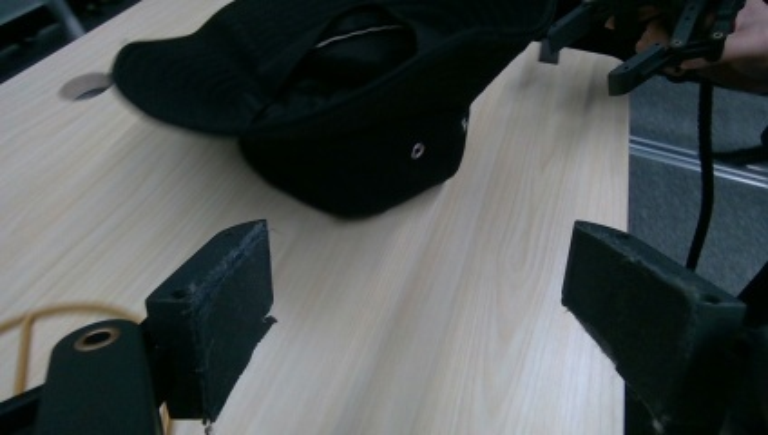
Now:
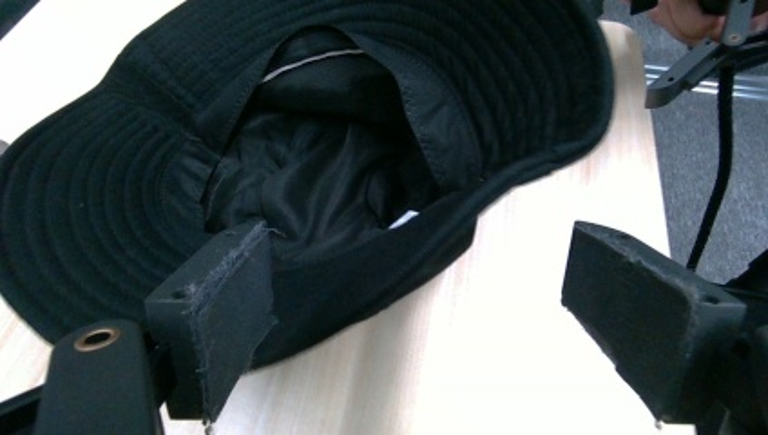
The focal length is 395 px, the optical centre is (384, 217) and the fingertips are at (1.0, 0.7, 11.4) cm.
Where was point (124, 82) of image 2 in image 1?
[211, 34]
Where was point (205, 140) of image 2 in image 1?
[262, 87]
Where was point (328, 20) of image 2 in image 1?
[376, 1]
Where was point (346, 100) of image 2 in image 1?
[376, 69]
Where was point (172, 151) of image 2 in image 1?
[237, 86]
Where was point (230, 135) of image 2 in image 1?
[282, 85]
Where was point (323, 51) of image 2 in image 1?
[366, 27]
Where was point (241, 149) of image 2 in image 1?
[289, 100]
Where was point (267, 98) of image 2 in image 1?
[316, 62]
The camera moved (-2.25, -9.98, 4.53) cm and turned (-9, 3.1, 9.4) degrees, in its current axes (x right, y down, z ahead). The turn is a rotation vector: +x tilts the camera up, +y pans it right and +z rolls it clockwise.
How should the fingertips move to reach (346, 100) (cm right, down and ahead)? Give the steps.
In image 1: (376, 69)
Lens distortion: small
With the camera's turn undone = (376, 69) rotated by (9, -3.1, -9.4) degrees = (322, -2)
Shift in y = -2 - 100 = -102 px
Pixels from centre = -2 - 217 = -219 px
Depth = (focal length × move down - pixels from centre × move ahead) / shift = (395 × (-9.98) - (-219) × 4.53) / (-102) = (-3942.1 - (-992.07)) / (-102) = -2950.03 / (-102) = 28.9 cm
Right of the camera = (x - centre x) × depth / focal length = (346 - 384) × 28.9 / 395 = -2.8 cm
Down from the camera = (y - centre y) × depth / focal length = (100 - 217) × 28.9 / 395 = -8.6 cm
Offset = (right, down, depth) - fingertips = (-2.8, -8.6, 28.9) - (1.0, 0.7, 11.4) = (-3.8, -9.3, 17.5) cm
Between the fingers? no
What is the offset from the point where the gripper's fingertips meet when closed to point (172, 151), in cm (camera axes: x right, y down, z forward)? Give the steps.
In image 1: (237, 86)
Lens distortion: small
With the camera's turn undone = (237, 86) rotated by (9, -3.1, -9.4) degrees = (175, 40)
Shift in y = 40 - 151 = -111 px
Pixels from centre = 40 - 217 = -177 px
Depth = (focal length × move down - pixels from centre × move ahead) / shift = (395 × (-9.98) - (-177) × 4.53) / (-111) = (-3942.1 - (-801.81)) / (-111) = -3140.29 / (-111) = 28.3 cm
Right of the camera = (x - centre x) × depth / focal length = (172 - 384) × 28.3 / 395 = -15.2 cm
Down from the camera = (y - centre y) × depth / focal length = (151 - 217) × 28.3 / 395 = -4.7 cm
Offset = (right, down, depth) - fingertips = (-15.2, -4.7, 28.3) - (1.0, 0.7, 11.4) = (-16.2, -5.4, 16.9) cm
Between the fingers? no
